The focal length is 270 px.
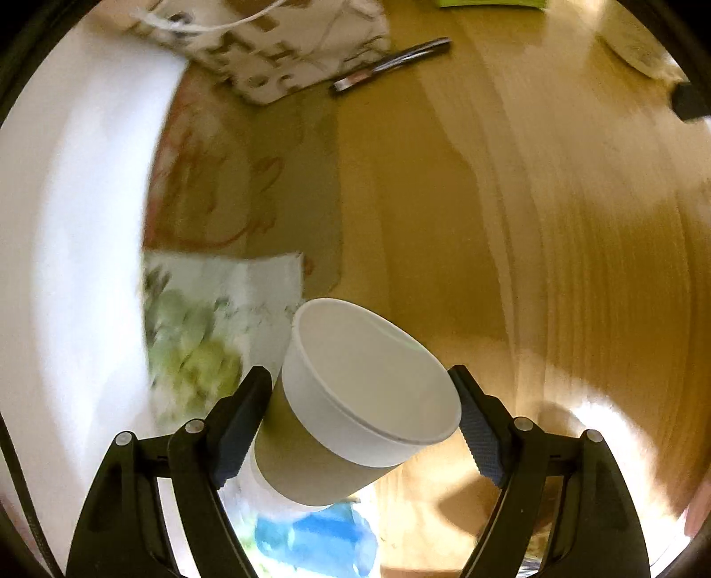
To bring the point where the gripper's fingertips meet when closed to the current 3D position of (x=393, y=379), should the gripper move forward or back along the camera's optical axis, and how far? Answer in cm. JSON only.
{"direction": "back", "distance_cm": 4.3}

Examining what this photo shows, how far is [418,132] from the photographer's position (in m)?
0.165

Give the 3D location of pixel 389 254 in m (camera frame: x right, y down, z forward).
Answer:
(0.021, -0.028, 0.177)

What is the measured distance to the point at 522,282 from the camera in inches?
5.84

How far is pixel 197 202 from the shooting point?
14.5 centimetres

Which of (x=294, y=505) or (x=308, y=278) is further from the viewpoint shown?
(x=308, y=278)

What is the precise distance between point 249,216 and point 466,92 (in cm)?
19.3

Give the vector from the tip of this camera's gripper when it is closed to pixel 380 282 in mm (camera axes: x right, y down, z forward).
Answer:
(16, -44, 49)

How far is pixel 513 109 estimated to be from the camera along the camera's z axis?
0.139 meters

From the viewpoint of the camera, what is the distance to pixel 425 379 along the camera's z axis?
94mm

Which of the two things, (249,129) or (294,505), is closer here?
(294,505)

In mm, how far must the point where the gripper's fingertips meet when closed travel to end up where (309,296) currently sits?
80

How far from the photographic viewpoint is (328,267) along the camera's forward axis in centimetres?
18.9

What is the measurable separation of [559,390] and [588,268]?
0.274 ft

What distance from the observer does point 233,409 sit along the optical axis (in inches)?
3.16

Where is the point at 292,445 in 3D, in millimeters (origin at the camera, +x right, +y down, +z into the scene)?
(-24, 55, 89)

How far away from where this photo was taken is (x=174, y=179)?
12.6 centimetres

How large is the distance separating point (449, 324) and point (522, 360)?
0.055m

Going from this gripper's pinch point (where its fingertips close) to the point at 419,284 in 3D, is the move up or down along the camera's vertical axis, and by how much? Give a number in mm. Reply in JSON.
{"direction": "up", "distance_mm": 43}

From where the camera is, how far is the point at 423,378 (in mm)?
94

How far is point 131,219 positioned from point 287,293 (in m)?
0.123

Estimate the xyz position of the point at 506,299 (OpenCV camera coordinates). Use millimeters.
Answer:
(94, 1, 152)

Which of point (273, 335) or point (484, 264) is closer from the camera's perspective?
point (484, 264)

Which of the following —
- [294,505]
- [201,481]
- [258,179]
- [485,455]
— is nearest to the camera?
[201,481]

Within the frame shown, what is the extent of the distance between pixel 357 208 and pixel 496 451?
0.164 metres

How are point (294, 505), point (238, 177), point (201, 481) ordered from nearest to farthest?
point (201, 481)
point (294, 505)
point (238, 177)

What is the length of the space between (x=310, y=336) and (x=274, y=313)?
0.122 m
